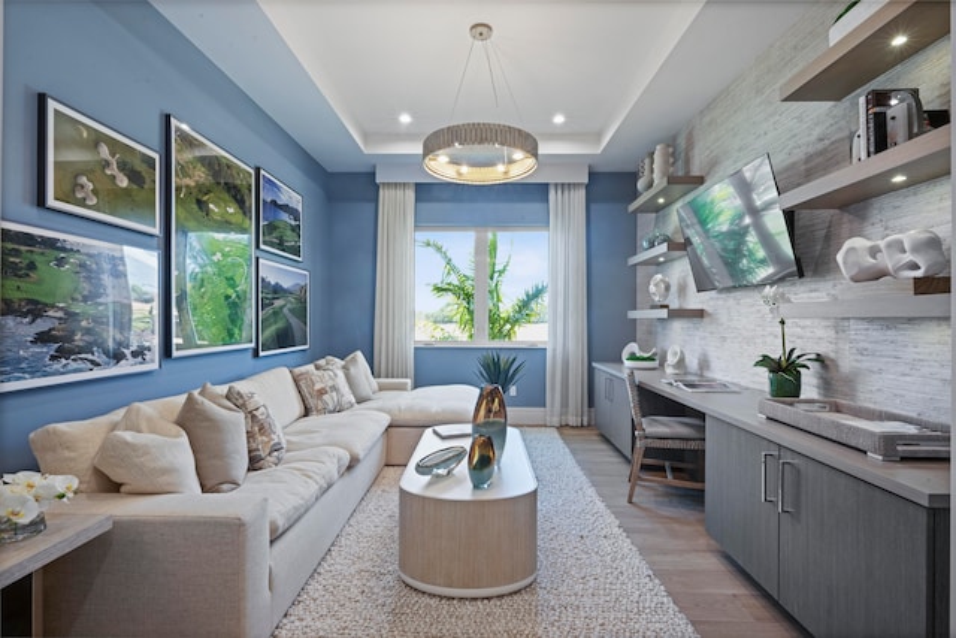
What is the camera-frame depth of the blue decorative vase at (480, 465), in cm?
218.0
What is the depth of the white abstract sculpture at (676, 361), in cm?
418.4
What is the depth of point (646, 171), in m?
4.605
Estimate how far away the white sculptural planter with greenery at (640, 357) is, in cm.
452.7
